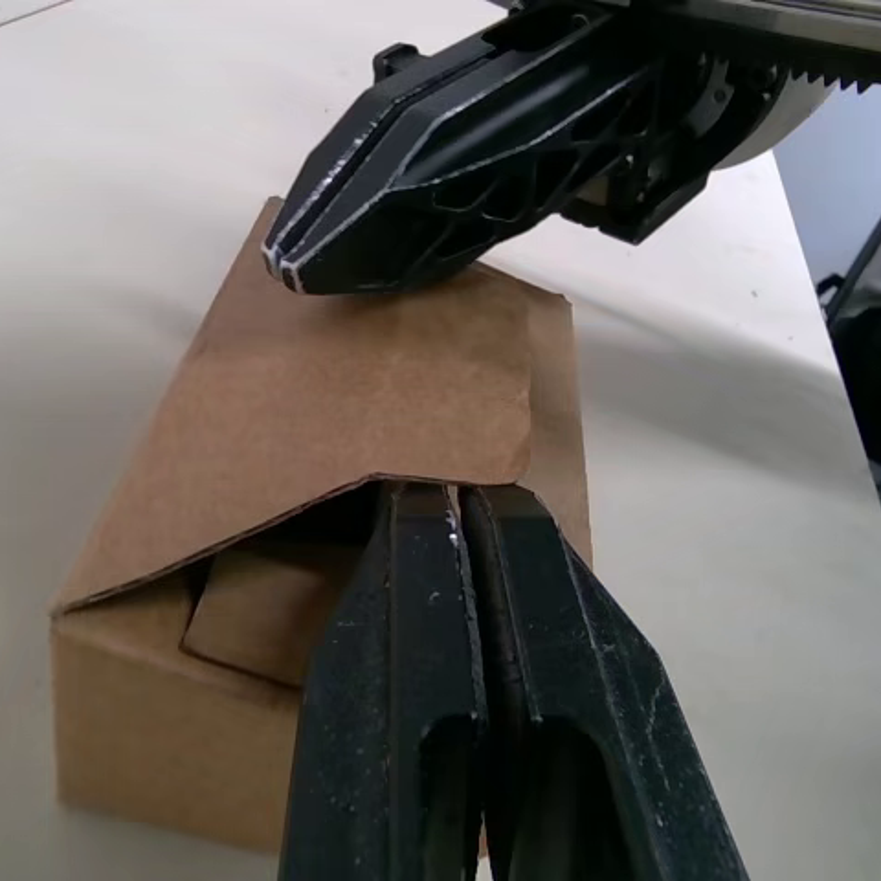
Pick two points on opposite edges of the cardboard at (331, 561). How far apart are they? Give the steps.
Physical span ≈ 10.4 cm
Edges: (187, 831), (487, 269)
Span in the image = √((487 − 187)² + (831 − 269)²) = 637 px
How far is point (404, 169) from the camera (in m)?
0.100
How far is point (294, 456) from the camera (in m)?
0.095
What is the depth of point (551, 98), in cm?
10.9
